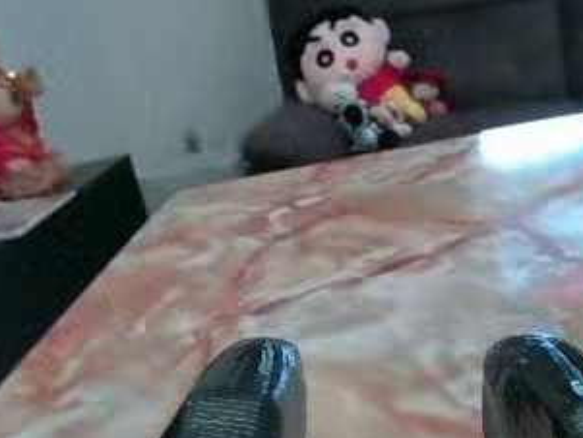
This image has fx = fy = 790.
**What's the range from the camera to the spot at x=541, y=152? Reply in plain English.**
Its depth is about 0.724 m.

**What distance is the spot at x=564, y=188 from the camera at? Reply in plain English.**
About 0.608 m from the camera.

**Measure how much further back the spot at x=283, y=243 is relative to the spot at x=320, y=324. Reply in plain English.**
0.166 m behind.

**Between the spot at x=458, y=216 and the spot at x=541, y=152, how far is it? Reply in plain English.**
It's about 0.166 m.

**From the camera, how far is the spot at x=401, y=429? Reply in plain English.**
It's about 0.352 m away.

